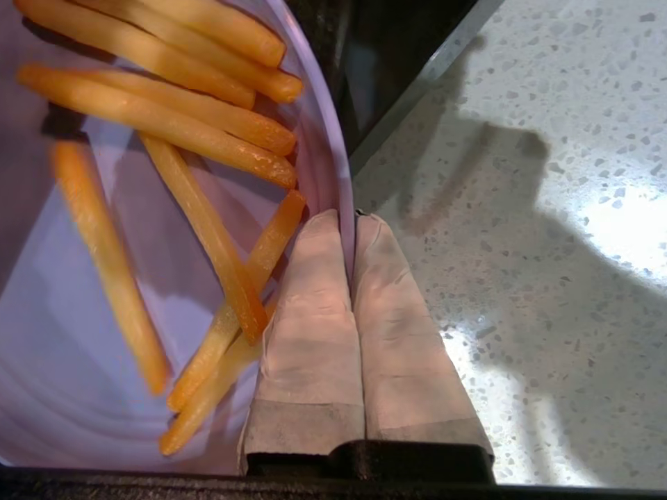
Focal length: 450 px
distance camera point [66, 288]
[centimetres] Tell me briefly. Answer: The depth of point [66, 288] is 18.3 cm.
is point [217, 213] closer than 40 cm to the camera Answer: yes
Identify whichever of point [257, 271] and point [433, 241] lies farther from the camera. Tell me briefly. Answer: For point [257, 271] versus point [433, 241], the deeper object is point [433, 241].
